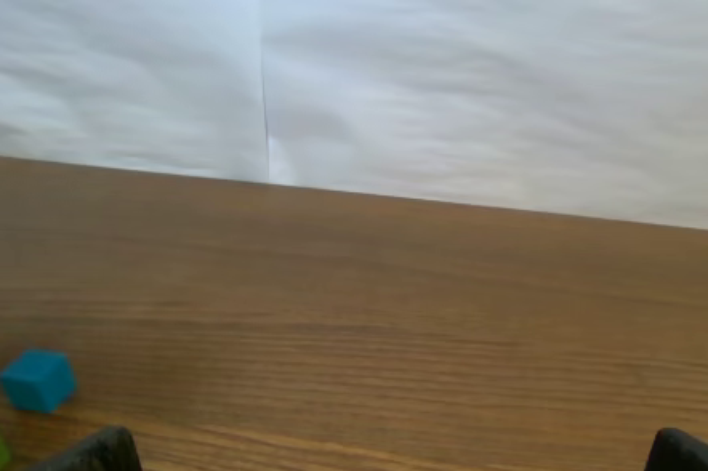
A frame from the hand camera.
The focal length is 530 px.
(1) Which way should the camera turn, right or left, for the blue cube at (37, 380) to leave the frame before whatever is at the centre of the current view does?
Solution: Right
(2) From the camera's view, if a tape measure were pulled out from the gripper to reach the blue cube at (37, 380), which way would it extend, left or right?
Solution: Left
